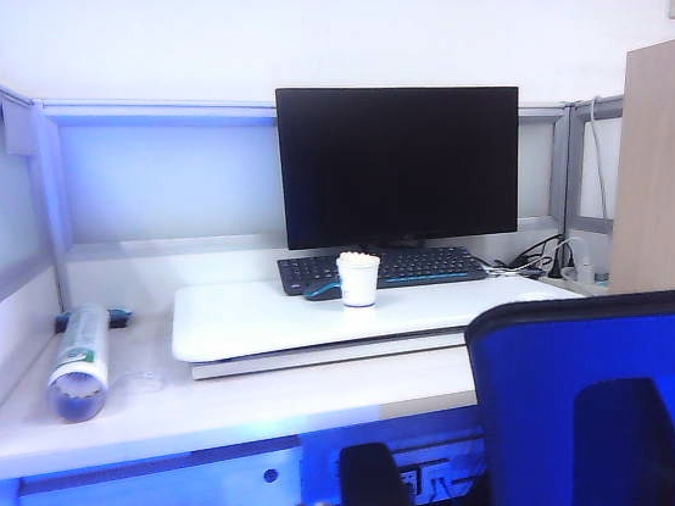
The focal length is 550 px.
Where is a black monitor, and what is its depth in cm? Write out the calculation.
Location: (385, 165)
Edges: (282, 169), (517, 156)
Size in the image = sqrt((517 - 282)**2 + (169 - 156)**2) = 235 px
True size ~ 51.7 cm
Depth = focal length * true size / size in the image = 550 * 51.7 / 235 = 121.0 cm
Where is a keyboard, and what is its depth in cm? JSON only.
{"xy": [406, 267], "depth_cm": 119.6}
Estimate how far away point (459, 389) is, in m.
0.800
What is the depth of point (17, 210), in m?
0.966
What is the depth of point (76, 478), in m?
0.829
